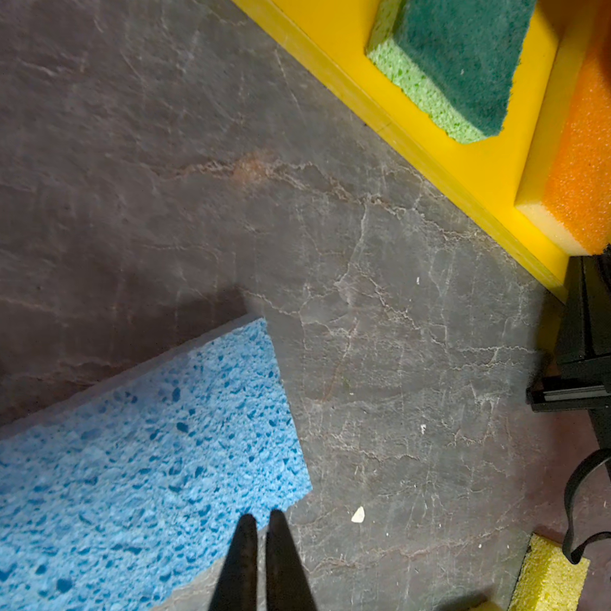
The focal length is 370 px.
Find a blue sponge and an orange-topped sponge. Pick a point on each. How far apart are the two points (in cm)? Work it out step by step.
Blue sponge: pixel (54, 534), depth ≈ 11.1 cm
Orange-topped sponge: pixel (582, 143), depth ≈ 20.2 cm
Difference across the image ≈ 28.5 cm
Depth difference = 20.2 - 11.1 = 9.1 cm
Distance = √(difference across the image² + depth difference²) = √(28.5² + 9.1²) = 29.9 cm
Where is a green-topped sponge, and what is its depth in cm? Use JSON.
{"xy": [445, 48], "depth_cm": 14.6}
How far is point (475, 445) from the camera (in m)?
0.238
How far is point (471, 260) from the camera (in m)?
0.217
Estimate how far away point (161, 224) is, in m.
0.132
